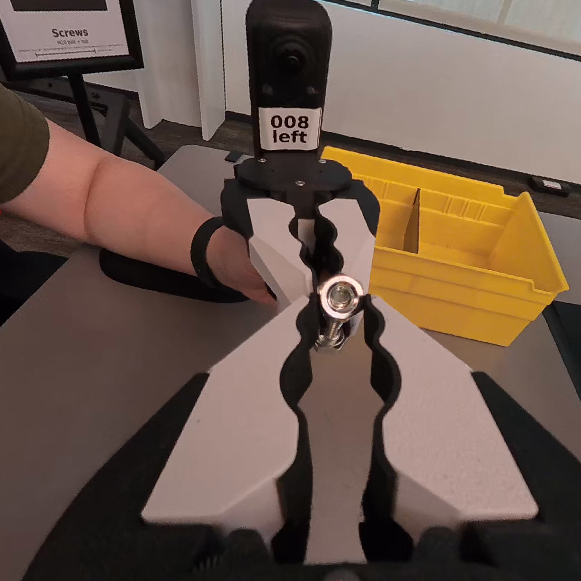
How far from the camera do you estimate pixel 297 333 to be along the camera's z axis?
0.360 ft

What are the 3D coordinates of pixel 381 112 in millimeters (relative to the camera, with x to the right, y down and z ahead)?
(648, -1193, 2677)

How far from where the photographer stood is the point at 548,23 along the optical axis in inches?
89.13

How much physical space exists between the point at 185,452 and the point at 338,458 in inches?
10.18

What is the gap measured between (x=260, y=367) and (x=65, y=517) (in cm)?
4.7

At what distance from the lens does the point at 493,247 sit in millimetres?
533

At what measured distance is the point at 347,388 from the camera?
35.6 cm

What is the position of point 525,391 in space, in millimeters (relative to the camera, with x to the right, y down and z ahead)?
(249, 107, 360)

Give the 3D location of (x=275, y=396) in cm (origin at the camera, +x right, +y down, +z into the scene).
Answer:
(-0.3, 2.5, 8.7)

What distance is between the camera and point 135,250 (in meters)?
0.424

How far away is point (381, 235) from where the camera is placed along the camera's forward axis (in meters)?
0.563

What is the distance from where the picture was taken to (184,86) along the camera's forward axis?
2.606m

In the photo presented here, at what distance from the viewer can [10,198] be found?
1.348ft

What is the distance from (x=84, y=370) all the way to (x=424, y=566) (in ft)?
1.214

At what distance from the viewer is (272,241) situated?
19.2 centimetres
